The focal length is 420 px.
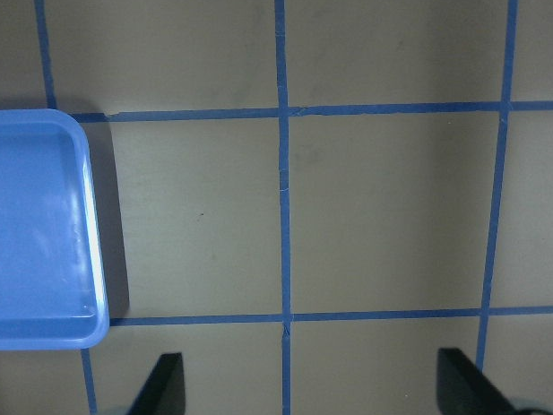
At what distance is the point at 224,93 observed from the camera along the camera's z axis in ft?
1.454

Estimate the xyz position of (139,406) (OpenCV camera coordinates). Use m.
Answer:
(-0.037, 0.054, 0.112)

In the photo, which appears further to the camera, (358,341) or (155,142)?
(358,341)

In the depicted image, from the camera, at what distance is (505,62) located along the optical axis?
43.9 centimetres

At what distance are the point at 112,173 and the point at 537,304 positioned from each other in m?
0.523

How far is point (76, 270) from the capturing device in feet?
1.582

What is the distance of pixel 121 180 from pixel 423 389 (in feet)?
1.473

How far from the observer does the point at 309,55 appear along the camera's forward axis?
436 mm

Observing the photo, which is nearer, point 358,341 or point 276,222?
point 276,222

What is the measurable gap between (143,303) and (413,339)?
33.1cm

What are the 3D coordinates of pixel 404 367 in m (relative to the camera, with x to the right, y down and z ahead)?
(0.161, 0.200, 0.521)

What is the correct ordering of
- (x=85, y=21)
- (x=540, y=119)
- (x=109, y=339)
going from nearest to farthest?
(x=85, y=21) → (x=540, y=119) → (x=109, y=339)

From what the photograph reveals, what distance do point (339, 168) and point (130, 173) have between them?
0.231 metres

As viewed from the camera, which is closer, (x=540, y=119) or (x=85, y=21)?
(x=85, y=21)

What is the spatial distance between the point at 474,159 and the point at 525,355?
0.263 metres

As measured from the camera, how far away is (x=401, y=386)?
52.7 cm

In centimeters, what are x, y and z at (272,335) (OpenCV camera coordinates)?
(-0.5, 15.7, 50.8)

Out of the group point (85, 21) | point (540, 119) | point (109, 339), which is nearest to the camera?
point (85, 21)

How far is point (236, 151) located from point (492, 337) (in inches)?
15.19

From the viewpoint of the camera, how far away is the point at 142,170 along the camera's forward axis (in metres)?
0.460

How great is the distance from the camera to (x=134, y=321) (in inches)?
19.74

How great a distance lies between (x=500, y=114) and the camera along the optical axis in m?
0.452

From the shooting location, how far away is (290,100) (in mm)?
446
